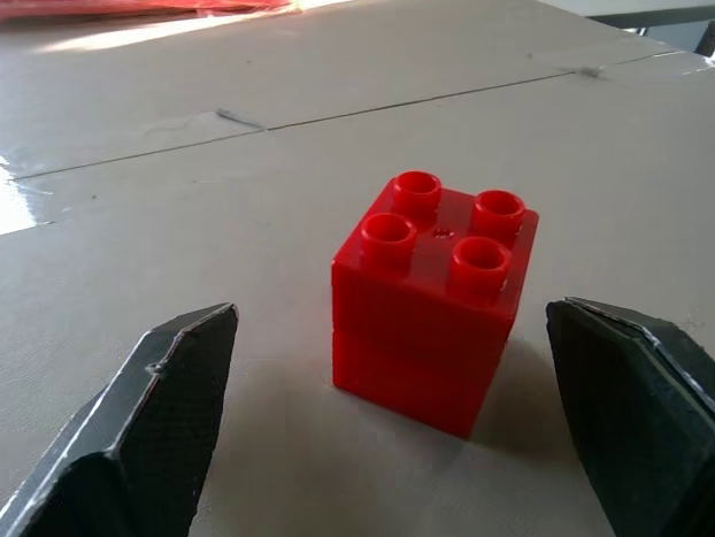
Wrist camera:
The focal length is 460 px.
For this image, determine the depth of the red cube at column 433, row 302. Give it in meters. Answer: 0.079 m
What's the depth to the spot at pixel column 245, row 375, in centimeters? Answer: 10.4 cm
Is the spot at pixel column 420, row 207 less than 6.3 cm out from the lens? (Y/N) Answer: N
